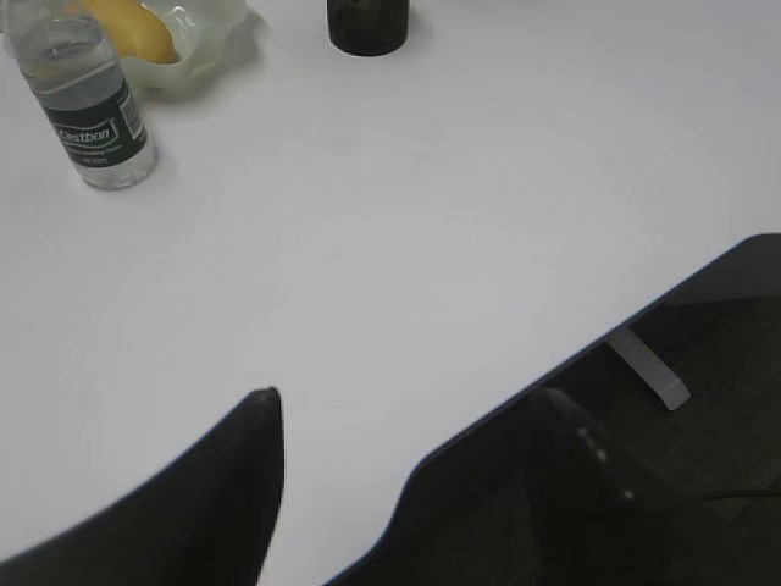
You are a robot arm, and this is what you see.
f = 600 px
Operator: Side of the bottle at 64,51 with respect to the end effector: left or right? Tell me briefly.
Robot: Easy: left.
Operator: Along the approach direction, how far is the bottle at 64,51 past the fingertips? Tell me briefly.
Robot: 30.2 centimeters or so.
Operator: Homework: given the wrist camera view, must the robot's hand move up or down to point directly at the bottle at 64,51? Tell me briefly.
Robot: Looks like up.
